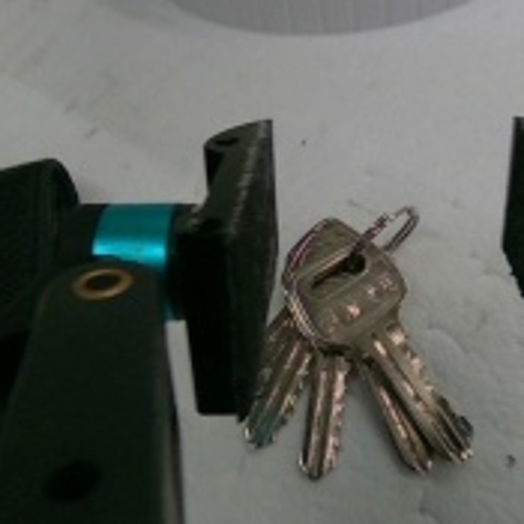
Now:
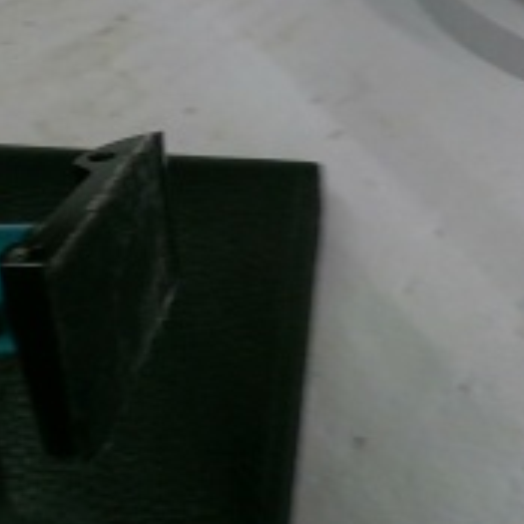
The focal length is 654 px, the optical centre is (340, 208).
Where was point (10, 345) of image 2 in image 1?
on the gripper
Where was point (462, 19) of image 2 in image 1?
out of view
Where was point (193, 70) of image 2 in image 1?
out of view
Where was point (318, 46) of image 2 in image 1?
[69, 60]
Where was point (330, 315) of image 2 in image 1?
hidden
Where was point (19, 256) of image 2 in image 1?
on the gripper
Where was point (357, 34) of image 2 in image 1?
[105, 38]
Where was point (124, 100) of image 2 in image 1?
out of view
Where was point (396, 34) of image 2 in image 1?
[142, 28]
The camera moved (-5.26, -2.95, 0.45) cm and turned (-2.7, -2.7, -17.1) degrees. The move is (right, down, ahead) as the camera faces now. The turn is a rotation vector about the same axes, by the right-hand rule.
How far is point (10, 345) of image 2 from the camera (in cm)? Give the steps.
Same point in image 1: it moves with the camera, so can't triangulate
Depth ≈ 7.9 cm
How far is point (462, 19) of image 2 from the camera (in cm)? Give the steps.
Same point in image 1: out of view, so can't triangulate
Depth ≈ 20.8 cm
